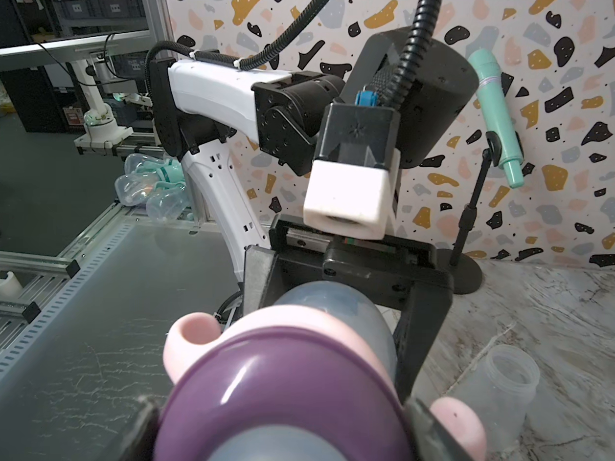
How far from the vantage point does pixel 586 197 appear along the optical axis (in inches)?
27.99

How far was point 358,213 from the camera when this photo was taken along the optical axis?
0.401 ft

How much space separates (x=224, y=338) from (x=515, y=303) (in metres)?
0.709

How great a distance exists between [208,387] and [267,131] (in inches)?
10.12

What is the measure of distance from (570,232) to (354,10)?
631 mm

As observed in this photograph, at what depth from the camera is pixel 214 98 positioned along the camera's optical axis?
348 mm

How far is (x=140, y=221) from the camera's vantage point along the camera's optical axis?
2.735 ft

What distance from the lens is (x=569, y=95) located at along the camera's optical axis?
2.020 feet

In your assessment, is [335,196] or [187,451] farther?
[335,196]

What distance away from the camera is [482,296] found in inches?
26.11

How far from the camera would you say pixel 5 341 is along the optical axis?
0.557m

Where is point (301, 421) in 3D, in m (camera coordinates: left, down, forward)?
(0.002, 0.036, 0.067)

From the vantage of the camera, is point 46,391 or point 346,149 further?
point 46,391

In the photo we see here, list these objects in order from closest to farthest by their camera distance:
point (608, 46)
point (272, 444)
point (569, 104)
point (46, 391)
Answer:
1. point (272, 444)
2. point (46, 391)
3. point (608, 46)
4. point (569, 104)

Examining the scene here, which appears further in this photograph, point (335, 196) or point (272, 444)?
point (335, 196)

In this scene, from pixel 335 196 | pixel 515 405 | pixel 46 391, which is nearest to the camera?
pixel 335 196

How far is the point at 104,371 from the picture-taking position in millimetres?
519

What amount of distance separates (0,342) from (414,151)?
0.750 m

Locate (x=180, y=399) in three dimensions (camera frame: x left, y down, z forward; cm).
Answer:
(2.9, 3.6, 7.3)

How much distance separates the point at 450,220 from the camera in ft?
2.555

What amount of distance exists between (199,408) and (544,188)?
82.6 cm

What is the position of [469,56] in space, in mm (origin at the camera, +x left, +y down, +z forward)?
(-272, -275, 579)

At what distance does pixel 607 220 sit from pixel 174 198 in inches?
38.20
